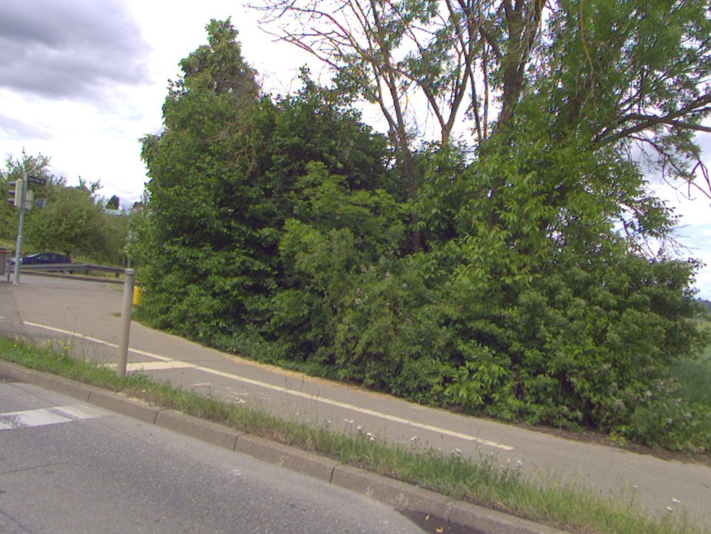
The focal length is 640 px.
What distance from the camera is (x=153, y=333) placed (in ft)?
45.8

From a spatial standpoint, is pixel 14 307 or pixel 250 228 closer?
pixel 250 228

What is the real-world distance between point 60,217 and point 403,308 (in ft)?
135

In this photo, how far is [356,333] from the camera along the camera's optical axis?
10766mm

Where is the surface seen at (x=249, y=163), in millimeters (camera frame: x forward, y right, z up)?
(13931, -2269, 2119)

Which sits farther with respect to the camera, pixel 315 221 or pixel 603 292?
pixel 315 221

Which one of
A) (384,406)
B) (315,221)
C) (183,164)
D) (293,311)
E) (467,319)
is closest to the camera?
(384,406)

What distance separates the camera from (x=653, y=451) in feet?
29.9

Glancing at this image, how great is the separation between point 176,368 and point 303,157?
5.58 meters

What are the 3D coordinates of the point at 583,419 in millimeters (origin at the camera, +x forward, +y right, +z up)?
(9895, 3544, -2288)

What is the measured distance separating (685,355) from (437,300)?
14.1 ft

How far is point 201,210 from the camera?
13234 mm

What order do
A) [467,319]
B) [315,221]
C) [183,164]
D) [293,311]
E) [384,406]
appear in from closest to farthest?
[384,406]
[467,319]
[293,311]
[315,221]
[183,164]

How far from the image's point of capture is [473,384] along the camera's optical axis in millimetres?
9751

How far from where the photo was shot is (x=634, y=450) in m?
9.15

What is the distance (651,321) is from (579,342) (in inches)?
43.2

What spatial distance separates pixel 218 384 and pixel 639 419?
619 centimetres

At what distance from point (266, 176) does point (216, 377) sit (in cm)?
712

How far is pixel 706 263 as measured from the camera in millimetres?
10135

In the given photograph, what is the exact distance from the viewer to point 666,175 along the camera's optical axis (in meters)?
13.2

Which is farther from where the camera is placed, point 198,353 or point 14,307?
point 14,307

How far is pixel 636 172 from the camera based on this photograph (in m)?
11.9

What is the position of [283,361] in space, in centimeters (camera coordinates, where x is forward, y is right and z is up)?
(1195, -133, -170)
